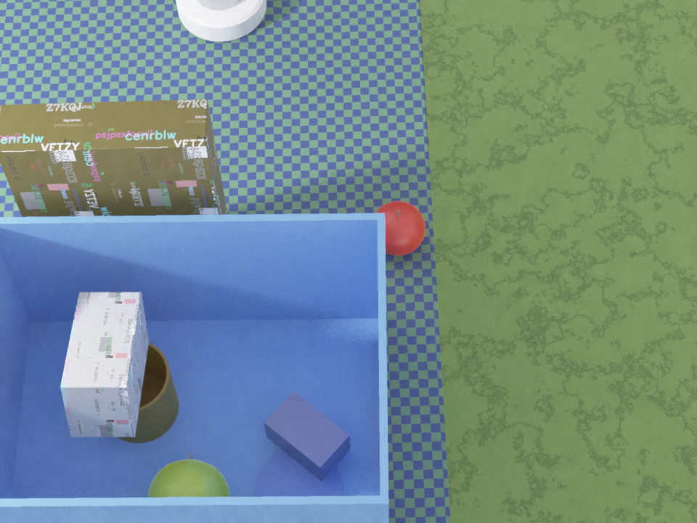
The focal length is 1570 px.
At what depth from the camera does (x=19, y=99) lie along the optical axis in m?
1.884

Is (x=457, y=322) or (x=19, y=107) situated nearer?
(x=19, y=107)

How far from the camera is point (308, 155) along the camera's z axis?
1838mm

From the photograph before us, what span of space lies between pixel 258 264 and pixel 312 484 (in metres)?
0.237

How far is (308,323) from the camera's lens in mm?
1729

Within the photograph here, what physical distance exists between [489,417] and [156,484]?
0.919 metres

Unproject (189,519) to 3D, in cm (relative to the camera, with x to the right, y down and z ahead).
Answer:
(-14.6, 23.5, 143.6)

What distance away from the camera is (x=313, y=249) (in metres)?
1.593

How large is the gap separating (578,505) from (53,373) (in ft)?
3.065

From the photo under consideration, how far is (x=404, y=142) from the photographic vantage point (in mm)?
1844

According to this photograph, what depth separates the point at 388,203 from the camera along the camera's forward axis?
68.86 inches

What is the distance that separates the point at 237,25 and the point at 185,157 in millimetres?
434

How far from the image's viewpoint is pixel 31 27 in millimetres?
1936

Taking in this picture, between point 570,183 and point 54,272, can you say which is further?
point 570,183

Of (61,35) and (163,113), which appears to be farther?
(61,35)

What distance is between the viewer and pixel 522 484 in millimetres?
2340

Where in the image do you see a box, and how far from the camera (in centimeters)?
(105, 365), 150.7 centimeters

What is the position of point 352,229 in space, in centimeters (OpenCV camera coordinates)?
(0.4, -3.1, 155.8)
